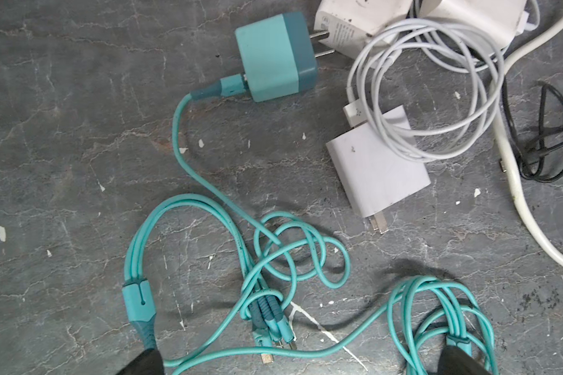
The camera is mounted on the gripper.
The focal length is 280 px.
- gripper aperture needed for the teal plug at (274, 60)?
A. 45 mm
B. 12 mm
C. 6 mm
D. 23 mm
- A. 45 mm
